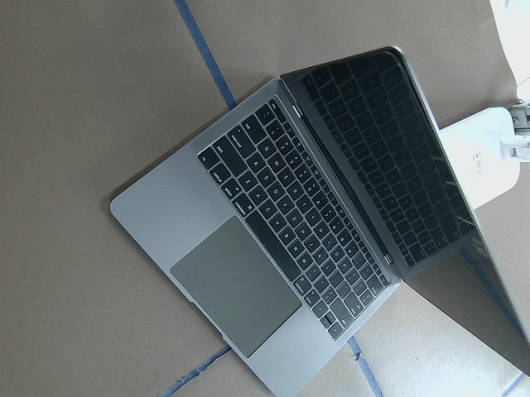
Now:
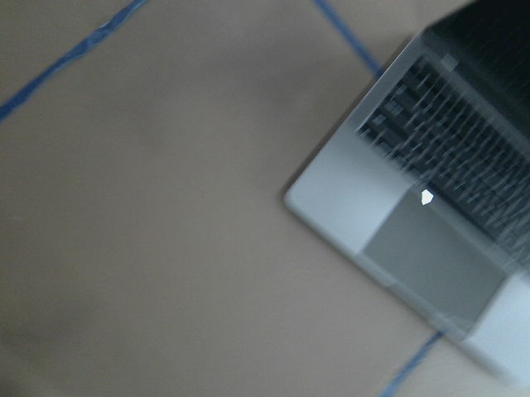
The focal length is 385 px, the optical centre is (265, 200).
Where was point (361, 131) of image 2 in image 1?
[201, 154]
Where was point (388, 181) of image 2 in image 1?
[216, 206]
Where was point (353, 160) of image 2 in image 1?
[186, 180]
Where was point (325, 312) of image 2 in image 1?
[124, 315]
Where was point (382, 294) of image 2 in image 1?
[184, 307]
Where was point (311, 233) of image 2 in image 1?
[128, 239]
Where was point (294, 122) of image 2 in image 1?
[136, 129]
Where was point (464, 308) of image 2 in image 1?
[256, 329]
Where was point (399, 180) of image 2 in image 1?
[226, 207]
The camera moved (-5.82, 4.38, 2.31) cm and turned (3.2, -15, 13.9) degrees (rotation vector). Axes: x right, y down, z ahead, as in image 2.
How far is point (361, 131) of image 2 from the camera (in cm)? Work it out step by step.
Match in image 1: (201, 154)
Lens distortion: small
Without the rotation = (201, 154) rotated by (-3.2, 15, -13.9) degrees = (295, 180)
Parallax in x = 295 − 361 = -66 px
Pixels from centre = 295 − 265 = 30 px
Depth = (focal length × move right − pixels from centre × move ahead) ÷ parallax = (385 × (-5.82) − 30 × 2.31) ÷ (-66) = (-2240.7 − 69.3) ÷ (-66) = -2310 ÷ (-66) = 35.0 cm
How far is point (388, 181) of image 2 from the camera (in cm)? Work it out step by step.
Match in image 1: (216, 206)
Lens distortion: small
Without the rotation = (216, 206) rotated by (-3.2, 15, -13.9) degrees = (322, 227)
Parallax in x = 322 − 388 = -66 px
Pixels from centre = 322 − 265 = 57 px
Depth = (focal length × move right − pixels from centre × move ahead) ÷ parallax = (385 × (-5.82) − 57 × 2.31) ÷ (-66) = (-2240.7 − 131.67) ÷ (-66) = -2372.37 ÷ (-66) = 35.9 cm
